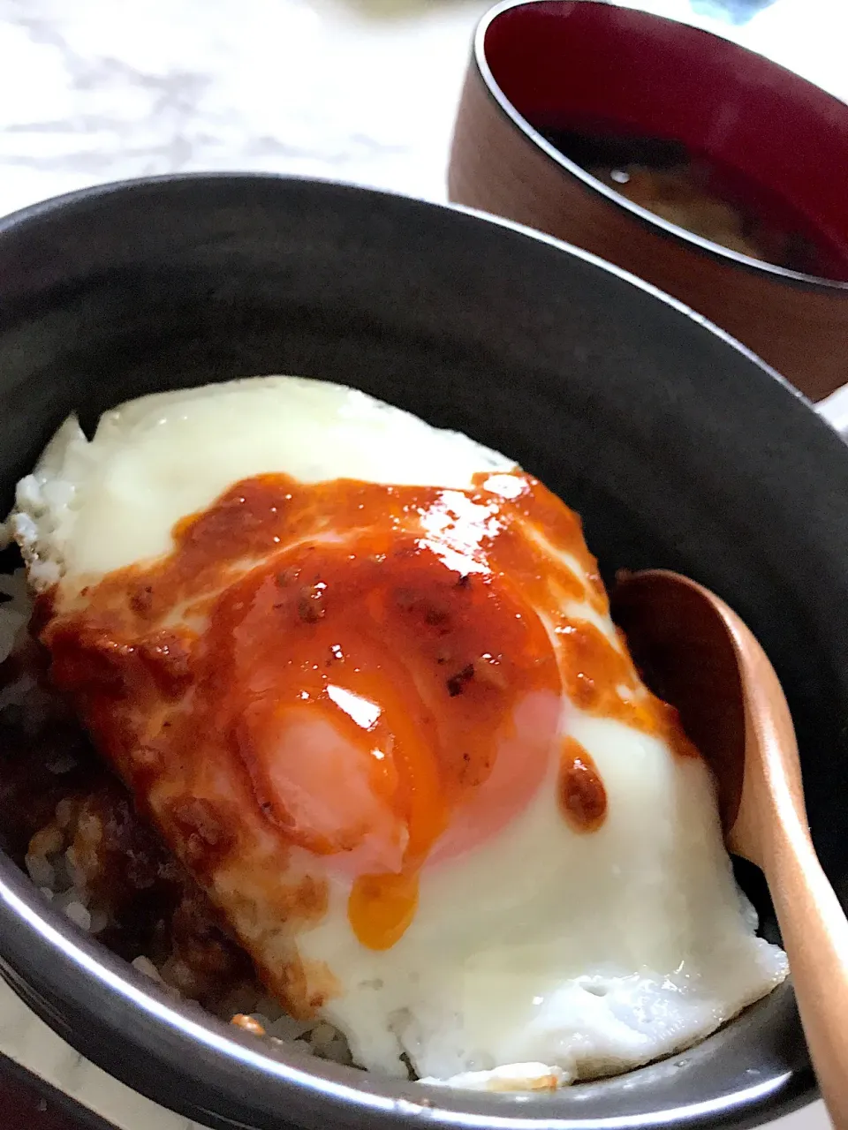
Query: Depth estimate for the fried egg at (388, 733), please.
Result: 21.1 cm
